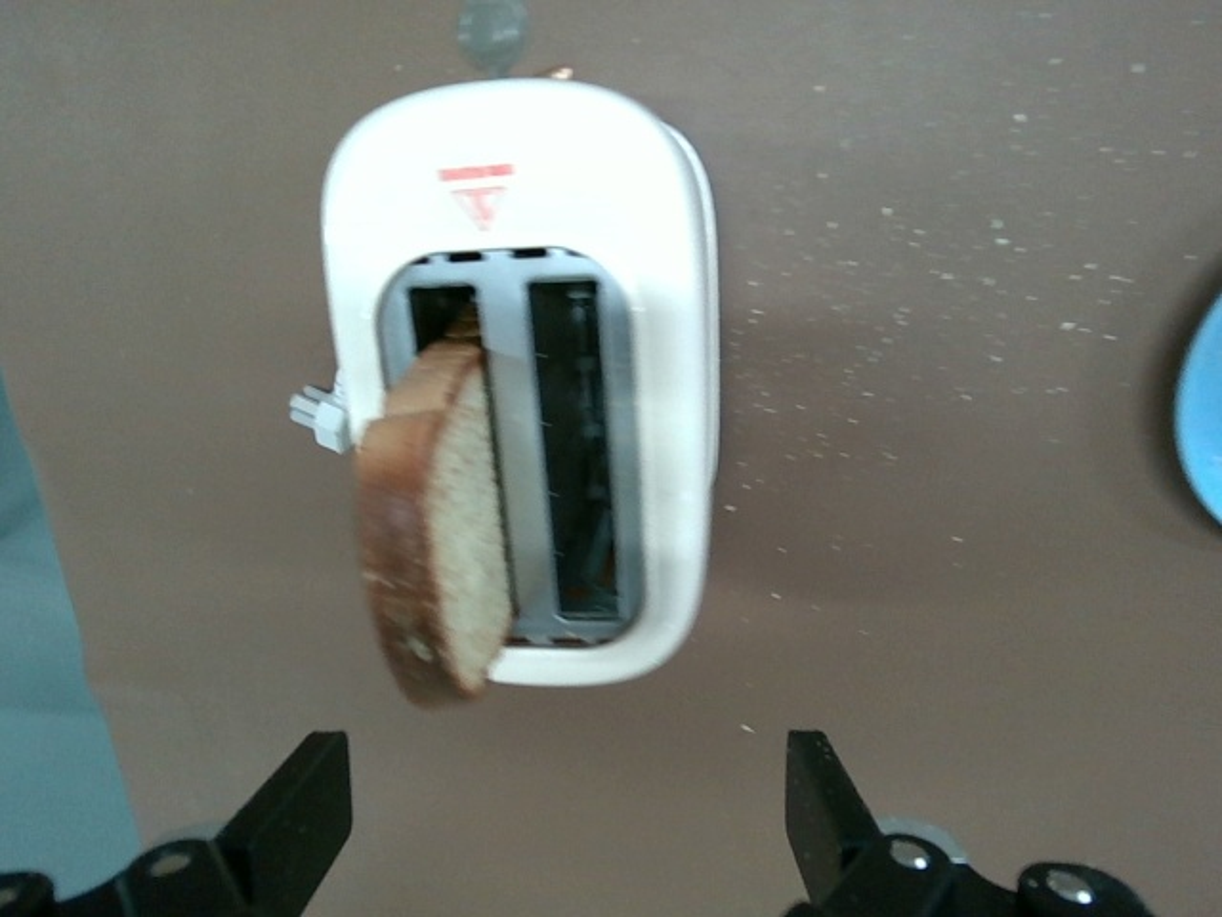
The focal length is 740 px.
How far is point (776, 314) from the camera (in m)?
0.39
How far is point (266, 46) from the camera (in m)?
0.38
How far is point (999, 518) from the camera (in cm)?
41.6
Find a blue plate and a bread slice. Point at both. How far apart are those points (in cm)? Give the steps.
Blue plate: pixel (1190, 434), depth ≈ 36.6 cm
Bread slice: pixel (434, 564), depth ≈ 20.1 cm
Difference across the image ≈ 33.9 cm
Depth difference = 36.6 − 20.1 = 16.5 cm
Distance = √(difference across the image² + depth difference²) = √(33.9² + 16.5²) = 37.7 cm
